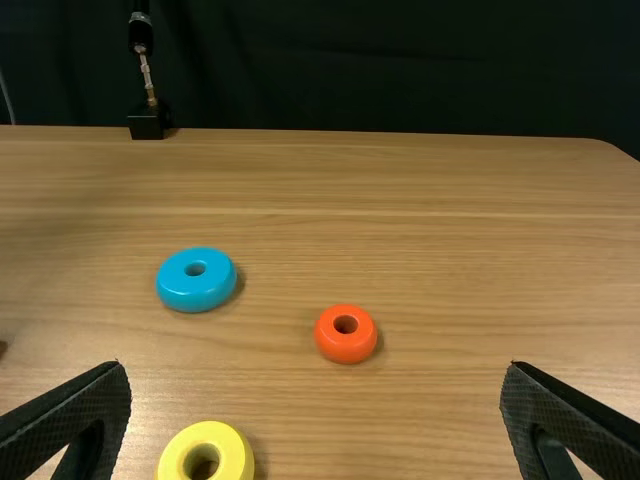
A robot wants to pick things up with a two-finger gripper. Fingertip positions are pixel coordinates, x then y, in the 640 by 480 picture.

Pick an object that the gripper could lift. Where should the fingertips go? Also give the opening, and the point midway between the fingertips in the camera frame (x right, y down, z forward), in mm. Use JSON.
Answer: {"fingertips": [[299, 334], [390, 347]], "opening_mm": 64, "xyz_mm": [22, 70, 275]}

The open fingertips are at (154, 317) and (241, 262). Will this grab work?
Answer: Yes

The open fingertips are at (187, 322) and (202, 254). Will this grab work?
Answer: Yes

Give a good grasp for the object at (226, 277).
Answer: [[144, 297], [248, 274]]

